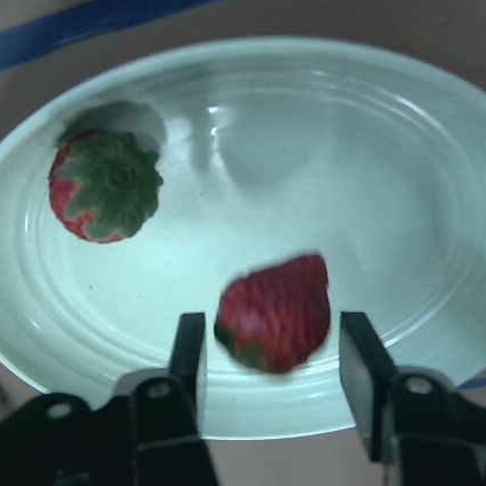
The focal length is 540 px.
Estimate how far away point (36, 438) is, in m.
0.09
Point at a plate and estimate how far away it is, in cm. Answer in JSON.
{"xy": [354, 153], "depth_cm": 16.2}
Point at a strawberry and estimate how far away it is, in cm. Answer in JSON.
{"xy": [271, 322], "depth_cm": 14.6}
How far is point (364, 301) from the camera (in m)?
0.21
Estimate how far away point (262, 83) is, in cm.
13.8
